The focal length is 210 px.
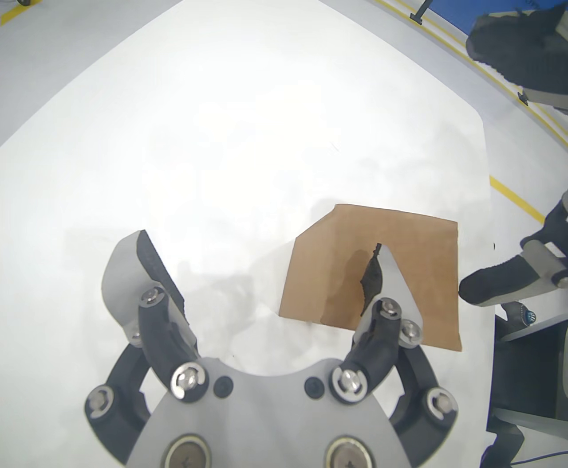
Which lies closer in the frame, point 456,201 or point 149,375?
point 149,375

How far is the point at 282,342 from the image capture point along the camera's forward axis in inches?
7.44

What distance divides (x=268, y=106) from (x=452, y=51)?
2.849m

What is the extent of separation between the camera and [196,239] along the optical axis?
0.194 metres

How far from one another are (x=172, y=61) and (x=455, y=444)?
549 millimetres

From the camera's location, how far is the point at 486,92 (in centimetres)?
175.3

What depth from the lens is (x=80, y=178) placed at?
0.180 meters

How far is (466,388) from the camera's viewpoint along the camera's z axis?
0.227m

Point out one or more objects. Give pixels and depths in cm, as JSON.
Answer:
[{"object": "carton", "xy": [421, 265], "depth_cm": 13.0}]

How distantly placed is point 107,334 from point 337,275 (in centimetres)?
17.6

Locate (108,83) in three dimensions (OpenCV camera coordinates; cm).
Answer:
(-17.5, -16.5, 21.3)

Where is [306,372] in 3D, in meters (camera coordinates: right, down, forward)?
(0.011, 0.041, 0.063)

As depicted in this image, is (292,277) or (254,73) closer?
(292,277)

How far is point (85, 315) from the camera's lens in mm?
154

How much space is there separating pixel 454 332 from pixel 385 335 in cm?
8.2

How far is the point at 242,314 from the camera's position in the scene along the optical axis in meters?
0.187

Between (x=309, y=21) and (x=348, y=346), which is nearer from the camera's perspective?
(x=348, y=346)

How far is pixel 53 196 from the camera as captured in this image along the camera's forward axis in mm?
170
